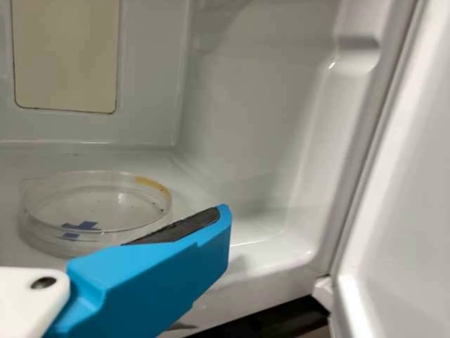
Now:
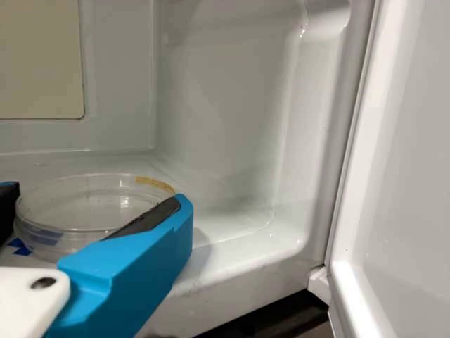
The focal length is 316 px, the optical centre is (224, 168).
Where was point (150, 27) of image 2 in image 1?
[183, 31]
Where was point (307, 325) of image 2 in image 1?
[308, 327]
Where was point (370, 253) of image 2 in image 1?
[374, 272]
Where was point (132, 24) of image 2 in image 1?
[167, 27]
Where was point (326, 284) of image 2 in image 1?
[330, 292]
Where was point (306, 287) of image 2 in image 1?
[310, 293]
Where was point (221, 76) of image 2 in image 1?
[249, 90]
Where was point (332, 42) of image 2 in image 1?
[359, 79]
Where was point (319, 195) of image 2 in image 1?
[332, 213]
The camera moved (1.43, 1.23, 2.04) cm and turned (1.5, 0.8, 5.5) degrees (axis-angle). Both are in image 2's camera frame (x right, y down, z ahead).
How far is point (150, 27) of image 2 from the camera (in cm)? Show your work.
Match in image 1: (183, 31)
Lens distortion: small
Without the rotation = (183, 31) rotated by (-1.5, -0.8, -5.5) degrees = (167, 45)
Shift in y = 45 - 27 = 18 px
Pixels from centre = 45 - 168 = -123 px
Depth = (focal length * move down - pixels from centre * move ahead) / shift = (316 * 1.23 - (-123) * 2.04) / 18 = (388.68 - (-250.92)) / 18 = 639.6 / 18 = 35.5 cm
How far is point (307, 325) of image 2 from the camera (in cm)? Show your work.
Match in image 1: (308, 327)
Lens distortion: small
Without the rotation = (308, 327) rotated by (-1.5, -0.8, -5.5) degrees = (320, 328)
Shift in x = 320 - 307 = 13 px
Pixels from centre = 320 - 224 = 96 px
Depth = (focal length * move right - pixels from centre * move ahead) / shift = (316 * 1.43 - 96 * 2.04) / 13 = (451.88 - 195.84) / 13 = 256.04 / 13 = 19.7 cm
